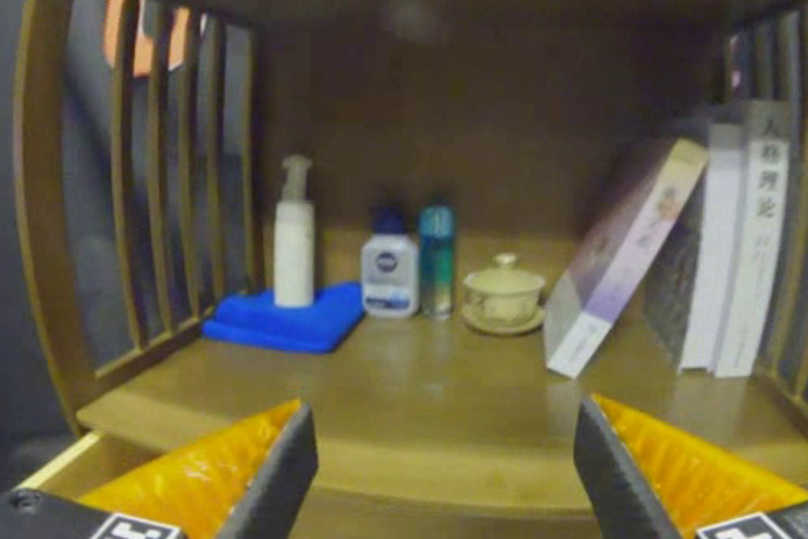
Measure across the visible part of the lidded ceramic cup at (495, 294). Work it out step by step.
True size ~ 8.0 cm
Edge pixels: (460, 294), (541, 294)
Apparent size = 541 - 460 = 81 px
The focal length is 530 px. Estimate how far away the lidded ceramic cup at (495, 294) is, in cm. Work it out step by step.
Depth = focal length * true size / apparent size = 530 * 8.0 / 81 = 52.3 cm
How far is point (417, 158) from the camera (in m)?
0.58
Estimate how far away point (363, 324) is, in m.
0.54
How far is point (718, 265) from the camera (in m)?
0.39
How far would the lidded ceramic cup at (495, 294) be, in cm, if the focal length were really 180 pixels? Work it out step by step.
Depth = focal length * true size / apparent size = 180 * 8.0 / 81 = 17.8 cm
